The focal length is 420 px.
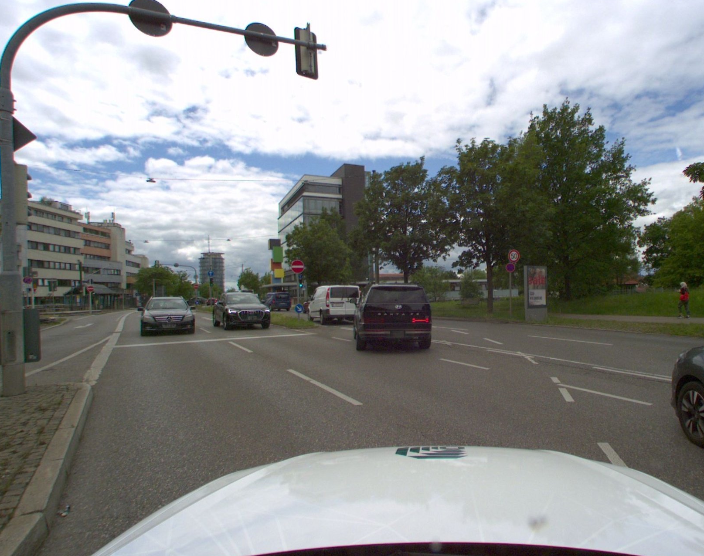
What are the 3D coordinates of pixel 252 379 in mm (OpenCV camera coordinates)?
(-1645, 1743, 7715)

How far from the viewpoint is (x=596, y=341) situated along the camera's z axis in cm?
1125

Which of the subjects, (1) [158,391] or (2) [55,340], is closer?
(1) [158,391]

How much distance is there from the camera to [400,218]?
25.5m

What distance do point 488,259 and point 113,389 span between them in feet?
61.0

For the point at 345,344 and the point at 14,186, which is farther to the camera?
the point at 345,344

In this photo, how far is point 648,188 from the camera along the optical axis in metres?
24.7

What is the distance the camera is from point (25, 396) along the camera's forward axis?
646 cm

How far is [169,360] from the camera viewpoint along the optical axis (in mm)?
10309

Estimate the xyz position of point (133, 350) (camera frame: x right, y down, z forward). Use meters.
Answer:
(-5.78, 1.95, 12.69)

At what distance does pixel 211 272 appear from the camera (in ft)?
150

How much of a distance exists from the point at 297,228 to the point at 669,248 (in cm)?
4406

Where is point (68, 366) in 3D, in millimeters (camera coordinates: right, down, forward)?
(-5836, 1859, 10106)

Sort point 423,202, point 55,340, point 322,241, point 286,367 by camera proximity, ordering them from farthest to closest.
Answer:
1. point 322,241
2. point 423,202
3. point 55,340
4. point 286,367

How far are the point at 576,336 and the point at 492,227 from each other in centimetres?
913

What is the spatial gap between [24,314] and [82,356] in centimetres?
528

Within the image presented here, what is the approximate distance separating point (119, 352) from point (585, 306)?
22426 mm

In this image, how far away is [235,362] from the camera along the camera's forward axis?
377 inches

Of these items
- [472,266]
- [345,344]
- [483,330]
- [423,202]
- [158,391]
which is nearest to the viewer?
[158,391]

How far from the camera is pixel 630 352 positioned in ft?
29.5

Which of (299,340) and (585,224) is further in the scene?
(585,224)

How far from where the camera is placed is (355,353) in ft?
33.1

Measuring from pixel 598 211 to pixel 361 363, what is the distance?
847 inches
